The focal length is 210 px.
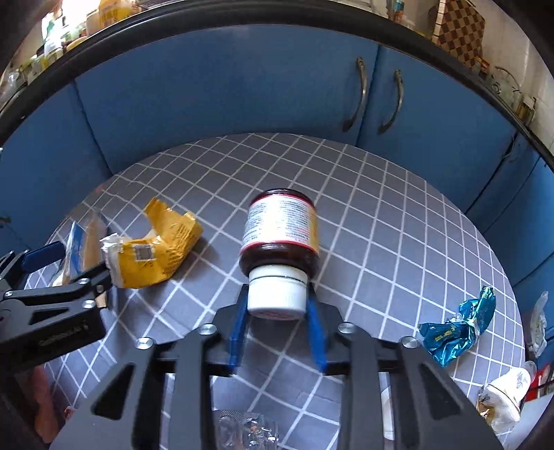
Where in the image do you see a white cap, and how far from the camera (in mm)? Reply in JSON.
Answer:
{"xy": [277, 291], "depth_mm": 95}

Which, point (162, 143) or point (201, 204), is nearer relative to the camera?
point (201, 204)

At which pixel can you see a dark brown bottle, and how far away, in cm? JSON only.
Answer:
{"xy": [280, 228], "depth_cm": 10.6}

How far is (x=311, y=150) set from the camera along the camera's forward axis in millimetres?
218

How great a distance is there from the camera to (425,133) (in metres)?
0.287

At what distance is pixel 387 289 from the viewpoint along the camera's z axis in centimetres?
13.2

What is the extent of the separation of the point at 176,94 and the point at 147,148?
7.9 cm

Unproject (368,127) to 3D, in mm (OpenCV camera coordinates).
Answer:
(137, -160, 268)

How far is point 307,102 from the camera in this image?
22.2 cm

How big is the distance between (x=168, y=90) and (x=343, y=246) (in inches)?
9.21

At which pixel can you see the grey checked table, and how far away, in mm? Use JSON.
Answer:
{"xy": [398, 225], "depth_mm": 164}

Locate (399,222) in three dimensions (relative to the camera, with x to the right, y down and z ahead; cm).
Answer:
(10.9, -1.2, 16.6)

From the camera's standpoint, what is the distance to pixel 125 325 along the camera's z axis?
0.354 ft

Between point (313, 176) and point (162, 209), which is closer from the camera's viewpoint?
point (162, 209)

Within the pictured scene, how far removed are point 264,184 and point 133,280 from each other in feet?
0.429

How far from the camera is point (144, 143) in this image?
0.685ft

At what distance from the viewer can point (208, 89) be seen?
0.182 m

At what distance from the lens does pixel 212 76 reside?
17.1 centimetres

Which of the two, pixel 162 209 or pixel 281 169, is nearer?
pixel 162 209

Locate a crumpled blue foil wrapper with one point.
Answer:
[454, 329]

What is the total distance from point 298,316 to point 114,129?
0.903 ft
